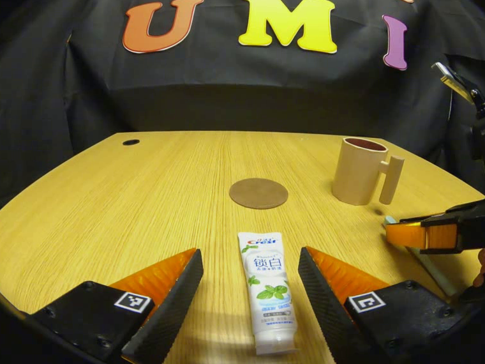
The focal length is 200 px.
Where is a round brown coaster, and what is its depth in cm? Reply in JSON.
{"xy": [258, 192], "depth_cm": 31.9}
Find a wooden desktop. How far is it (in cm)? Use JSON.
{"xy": [115, 211], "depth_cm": 24.2}
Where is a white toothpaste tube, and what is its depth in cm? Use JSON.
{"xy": [267, 290], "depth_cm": 13.9}
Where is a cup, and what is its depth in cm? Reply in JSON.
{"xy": [362, 170], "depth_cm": 26.3}
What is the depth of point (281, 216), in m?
0.266
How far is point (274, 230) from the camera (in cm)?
23.9
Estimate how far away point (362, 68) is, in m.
0.609
